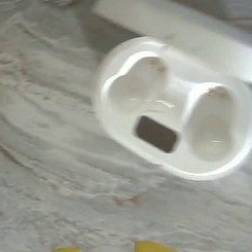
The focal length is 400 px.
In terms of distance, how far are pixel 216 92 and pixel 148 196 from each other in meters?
0.05

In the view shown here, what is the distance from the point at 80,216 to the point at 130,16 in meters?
0.10

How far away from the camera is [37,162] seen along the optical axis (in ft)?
0.59

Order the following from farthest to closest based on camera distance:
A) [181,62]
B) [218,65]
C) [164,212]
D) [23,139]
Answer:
[23,139] → [164,212] → [181,62] → [218,65]

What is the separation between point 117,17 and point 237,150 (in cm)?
5.9

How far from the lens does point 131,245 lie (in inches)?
6.65

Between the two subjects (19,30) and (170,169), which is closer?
(170,169)

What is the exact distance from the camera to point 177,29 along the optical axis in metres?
0.10

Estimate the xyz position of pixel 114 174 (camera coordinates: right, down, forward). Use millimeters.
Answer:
(-5, 20, 168)

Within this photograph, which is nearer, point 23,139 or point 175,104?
point 175,104

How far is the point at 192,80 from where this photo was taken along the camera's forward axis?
134mm

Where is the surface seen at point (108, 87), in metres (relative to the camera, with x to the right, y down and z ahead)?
(-0.006, -0.014, 0.146)

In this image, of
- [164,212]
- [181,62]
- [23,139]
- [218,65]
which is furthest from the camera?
[23,139]

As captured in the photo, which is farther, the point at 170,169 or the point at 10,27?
the point at 10,27

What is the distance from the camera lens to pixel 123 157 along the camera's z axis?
0.542 feet

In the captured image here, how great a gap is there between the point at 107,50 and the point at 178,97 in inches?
1.62

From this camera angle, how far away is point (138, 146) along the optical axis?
14.3 cm

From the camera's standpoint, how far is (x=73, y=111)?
0.560 ft

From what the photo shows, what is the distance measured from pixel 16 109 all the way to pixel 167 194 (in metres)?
0.08

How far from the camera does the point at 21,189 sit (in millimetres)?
186

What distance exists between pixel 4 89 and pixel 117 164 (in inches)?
2.50

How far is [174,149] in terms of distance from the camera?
0.14 m

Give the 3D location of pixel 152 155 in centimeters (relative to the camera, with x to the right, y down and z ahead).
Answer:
(0.9, 1.0, 14.1)
